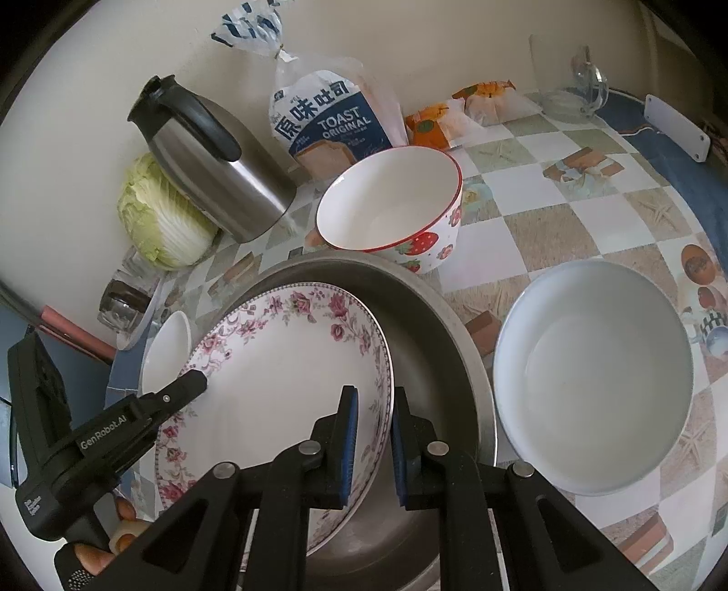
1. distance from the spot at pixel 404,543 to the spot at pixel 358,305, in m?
roughly 0.130 metres
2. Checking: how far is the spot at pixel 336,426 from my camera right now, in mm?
roughly 94 millimetres
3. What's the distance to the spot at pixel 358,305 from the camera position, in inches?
roughly 5.7 inches
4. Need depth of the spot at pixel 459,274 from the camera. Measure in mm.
roughly 203 millimetres
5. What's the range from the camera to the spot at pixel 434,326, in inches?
roughly 5.2 inches
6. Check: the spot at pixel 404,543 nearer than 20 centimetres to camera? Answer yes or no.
yes
